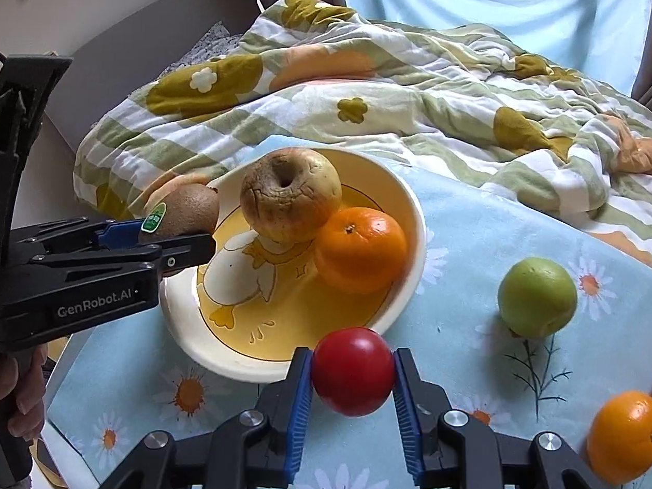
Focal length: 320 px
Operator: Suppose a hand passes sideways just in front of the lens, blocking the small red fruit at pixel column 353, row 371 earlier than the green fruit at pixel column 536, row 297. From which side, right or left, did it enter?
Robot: Left.
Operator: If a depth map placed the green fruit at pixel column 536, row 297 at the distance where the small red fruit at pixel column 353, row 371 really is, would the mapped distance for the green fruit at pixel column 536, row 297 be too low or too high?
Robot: Too low.
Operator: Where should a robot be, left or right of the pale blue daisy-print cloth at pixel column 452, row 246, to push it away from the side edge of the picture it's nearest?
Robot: Right.
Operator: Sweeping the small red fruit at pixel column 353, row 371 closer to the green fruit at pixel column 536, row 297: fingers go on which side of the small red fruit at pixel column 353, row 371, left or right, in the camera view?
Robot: Left.
